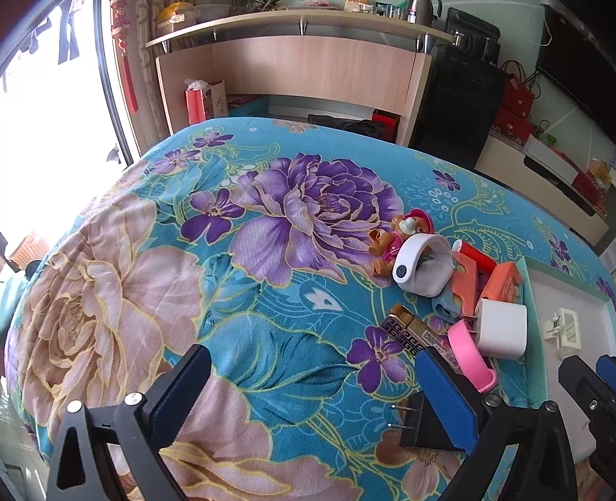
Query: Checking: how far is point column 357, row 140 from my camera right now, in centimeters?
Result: 37.0
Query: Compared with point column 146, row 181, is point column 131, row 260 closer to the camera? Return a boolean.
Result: true
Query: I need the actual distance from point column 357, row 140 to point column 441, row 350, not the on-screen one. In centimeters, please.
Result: 33.8
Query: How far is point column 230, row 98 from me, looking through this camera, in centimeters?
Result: 126.9
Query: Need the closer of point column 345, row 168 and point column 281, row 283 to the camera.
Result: point column 281, row 283
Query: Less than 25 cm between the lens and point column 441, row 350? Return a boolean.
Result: true
